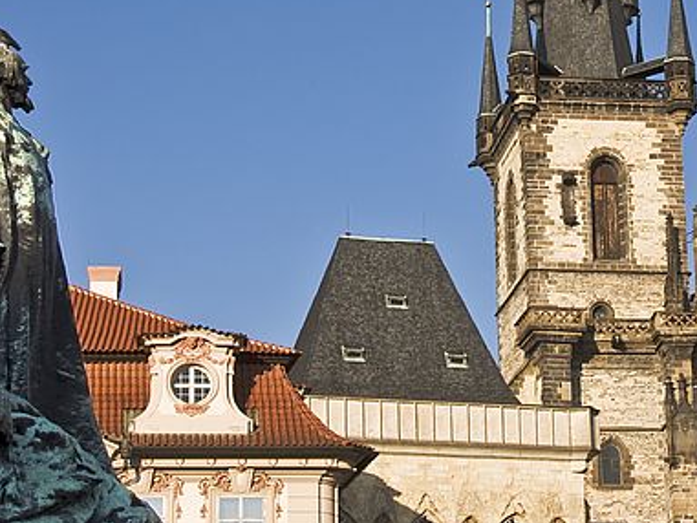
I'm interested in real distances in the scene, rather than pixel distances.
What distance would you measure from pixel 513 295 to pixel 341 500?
1793 cm

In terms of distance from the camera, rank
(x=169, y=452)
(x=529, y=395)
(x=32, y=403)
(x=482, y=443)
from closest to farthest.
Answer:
1. (x=32, y=403)
2. (x=169, y=452)
3. (x=482, y=443)
4. (x=529, y=395)

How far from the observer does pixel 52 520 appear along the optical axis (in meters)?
9.28

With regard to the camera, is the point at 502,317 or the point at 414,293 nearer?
the point at 414,293

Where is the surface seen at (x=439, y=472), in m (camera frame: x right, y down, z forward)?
(1.63, 3.75, 40.49)

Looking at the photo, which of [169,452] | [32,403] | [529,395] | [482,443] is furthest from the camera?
[529,395]

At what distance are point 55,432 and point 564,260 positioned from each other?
4610cm

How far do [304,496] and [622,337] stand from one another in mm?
21696

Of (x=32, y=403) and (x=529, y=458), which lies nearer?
(x=32, y=403)

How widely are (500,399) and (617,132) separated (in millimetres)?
15347

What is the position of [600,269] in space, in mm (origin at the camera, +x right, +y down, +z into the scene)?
(6155, 209, 55173)

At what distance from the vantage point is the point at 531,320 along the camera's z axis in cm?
5353

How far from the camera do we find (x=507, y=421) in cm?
4106

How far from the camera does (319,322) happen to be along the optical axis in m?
45.0

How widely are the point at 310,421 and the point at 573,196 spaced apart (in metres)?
23.0

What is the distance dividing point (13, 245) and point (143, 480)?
76.9 ft

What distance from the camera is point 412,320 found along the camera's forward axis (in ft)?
148

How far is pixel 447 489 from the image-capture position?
40404mm

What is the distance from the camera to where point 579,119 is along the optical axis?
5665cm

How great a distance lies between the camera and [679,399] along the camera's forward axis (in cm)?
5249

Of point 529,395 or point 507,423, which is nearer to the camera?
point 507,423

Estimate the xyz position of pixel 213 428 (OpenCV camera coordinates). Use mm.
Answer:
(-1959, 2426, 33323)

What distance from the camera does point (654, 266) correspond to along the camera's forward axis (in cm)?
5525
